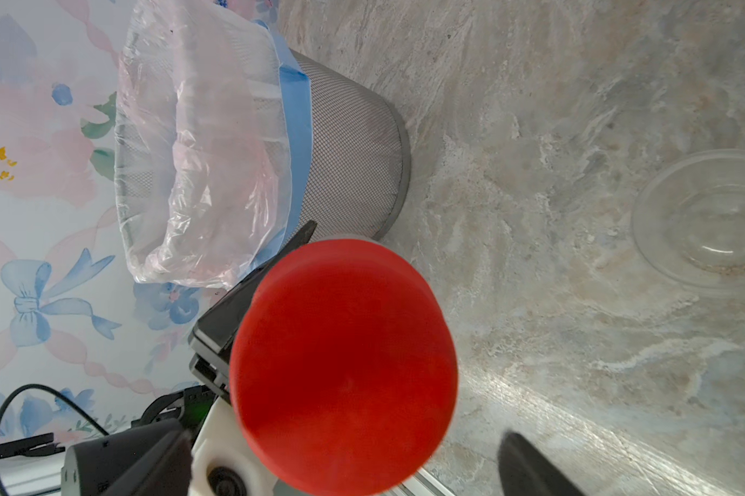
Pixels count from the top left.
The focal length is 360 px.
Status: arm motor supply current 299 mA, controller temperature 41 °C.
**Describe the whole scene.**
A large, smooth red rounded object fills the middle of the view, above a marbled grey-beige surface. Behind it is a mesh bin with a clear bag, next to a wall or covering patterned with pastel flowers and ribbons. A clear round dish sits at the right, and dark equipment with a cable is at the lower left.

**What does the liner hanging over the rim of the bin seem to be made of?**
Thin clear plastic

**Determine whether the spot at pixel [341, 369] is within 10 mm of the end-effector fingertips.**
No.

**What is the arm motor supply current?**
299 mA

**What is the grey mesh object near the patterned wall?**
A waste bin

